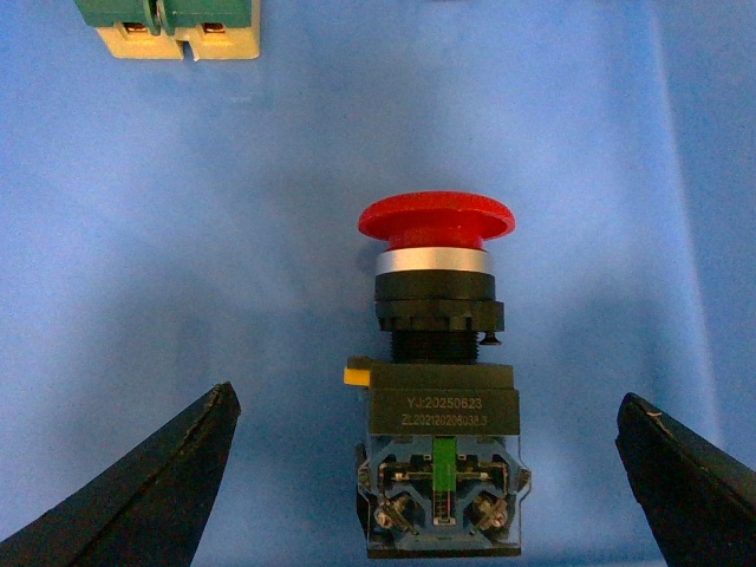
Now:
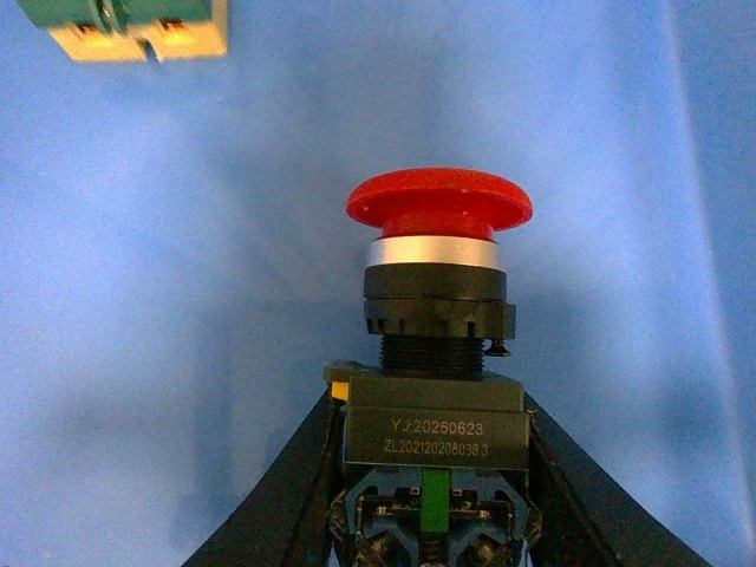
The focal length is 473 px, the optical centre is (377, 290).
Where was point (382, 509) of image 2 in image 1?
[398, 475]
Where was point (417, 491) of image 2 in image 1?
[429, 457]
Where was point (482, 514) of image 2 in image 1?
[482, 475]
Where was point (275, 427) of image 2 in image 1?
[294, 413]
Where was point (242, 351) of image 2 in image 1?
[266, 345]
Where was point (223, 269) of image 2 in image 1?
[250, 272]
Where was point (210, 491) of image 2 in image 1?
[234, 470]
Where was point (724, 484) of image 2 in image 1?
hidden
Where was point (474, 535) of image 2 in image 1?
[476, 493]
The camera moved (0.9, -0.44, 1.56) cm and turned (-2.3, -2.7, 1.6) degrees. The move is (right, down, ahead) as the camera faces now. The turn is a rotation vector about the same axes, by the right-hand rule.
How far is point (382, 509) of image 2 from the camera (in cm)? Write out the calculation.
Match in image 1: (398, 475)
Lens distortion: small
Without the rotation = (398, 475) rotated by (2.3, 2.7, -1.6) degrees = (425, 453)
Parallax in y = 453 - 509 = -56 px
Pixels from centre = 453 - 290 = 163 px
Depth = (focal length * move down - pixels from centre * move ahead) / parallax = (473 * (-0.44) - 163 * 1.56) / (-56) = (-208.12 - 254.28) / (-56) = -462.4 / (-56) = 8.3 cm
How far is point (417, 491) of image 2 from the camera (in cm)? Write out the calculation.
Match in image 1: (429, 457)
Lens distortion: small
Without the rotation = (429, 457) rotated by (2.3, 2.7, -1.6) degrees = (455, 435)
Parallax in y = 435 - 491 = -56 px
Pixels from centre = 435 - 290 = 145 px
Depth = (focal length * move down - pixels from centre * move ahead) / parallax = (473 * (-0.44) - 145 * 1.56) / (-56) = (-208.12 - 226.2) / (-56) = -434.32 / (-56) = 7.8 cm
